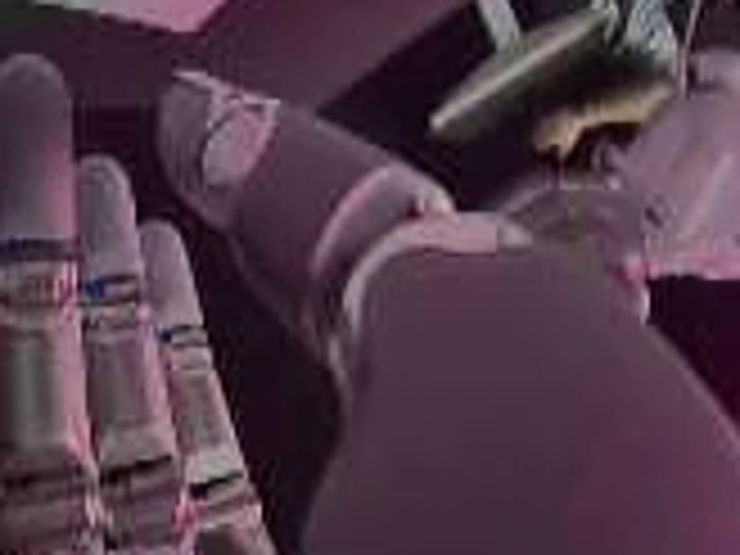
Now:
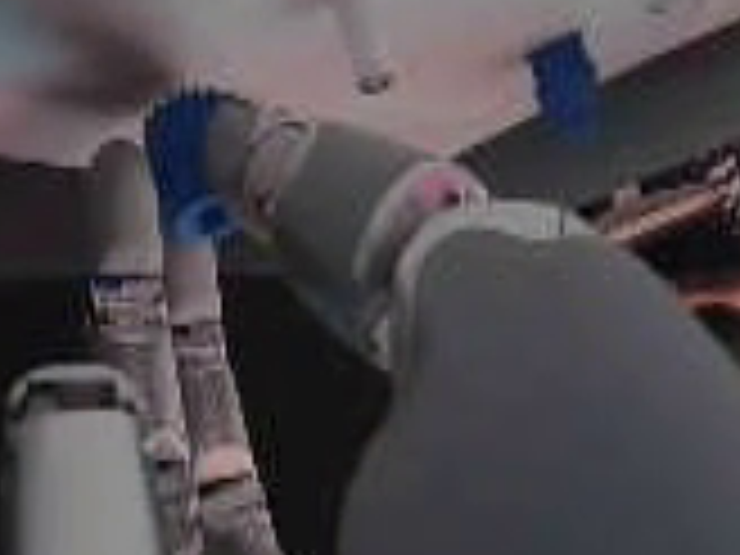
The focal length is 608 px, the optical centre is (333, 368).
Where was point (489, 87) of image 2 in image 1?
out of view
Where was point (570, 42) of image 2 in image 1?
out of view
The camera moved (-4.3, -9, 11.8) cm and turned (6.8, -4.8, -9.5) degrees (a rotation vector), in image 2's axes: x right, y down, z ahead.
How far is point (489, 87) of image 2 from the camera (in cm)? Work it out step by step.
In image 1: out of view, so can't triangulate
Estimated depth: about 20.6 cm
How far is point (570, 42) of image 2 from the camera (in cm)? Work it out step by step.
In image 1: out of view, so can't triangulate
Estimated depth: about 17.8 cm
